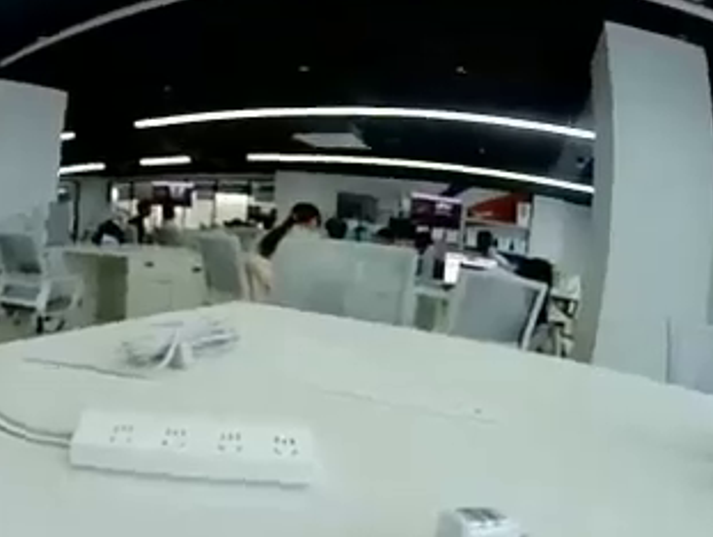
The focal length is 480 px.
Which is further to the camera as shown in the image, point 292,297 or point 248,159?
point 248,159

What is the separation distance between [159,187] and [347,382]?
16.399 feet

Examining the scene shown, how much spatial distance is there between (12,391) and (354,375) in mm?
503

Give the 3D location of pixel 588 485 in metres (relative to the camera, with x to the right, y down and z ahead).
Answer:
(0.261, 0.210, 0.440)

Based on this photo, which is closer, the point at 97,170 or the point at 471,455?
the point at 471,455

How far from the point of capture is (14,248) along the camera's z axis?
294.6cm

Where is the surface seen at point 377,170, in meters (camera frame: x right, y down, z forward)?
(0.270, -1.147, 5.656)

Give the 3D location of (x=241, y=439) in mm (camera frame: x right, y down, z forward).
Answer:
(-95, 144, 382)

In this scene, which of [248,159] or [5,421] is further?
[248,159]

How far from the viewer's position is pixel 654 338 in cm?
258.9

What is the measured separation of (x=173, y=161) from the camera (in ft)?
16.876

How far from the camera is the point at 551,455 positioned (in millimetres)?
516

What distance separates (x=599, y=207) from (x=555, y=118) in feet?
5.932

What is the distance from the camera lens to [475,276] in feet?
6.910

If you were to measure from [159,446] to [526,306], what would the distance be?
2035 mm

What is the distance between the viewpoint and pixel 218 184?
17.219 ft

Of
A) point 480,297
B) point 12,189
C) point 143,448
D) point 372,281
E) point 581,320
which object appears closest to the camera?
point 143,448

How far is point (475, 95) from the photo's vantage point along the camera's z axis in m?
4.513

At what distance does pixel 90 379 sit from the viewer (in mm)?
555

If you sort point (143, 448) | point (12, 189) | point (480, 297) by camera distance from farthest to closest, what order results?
point (12, 189)
point (480, 297)
point (143, 448)

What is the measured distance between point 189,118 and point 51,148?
1.556 metres

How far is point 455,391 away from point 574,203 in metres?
5.375

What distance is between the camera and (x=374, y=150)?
18.488ft
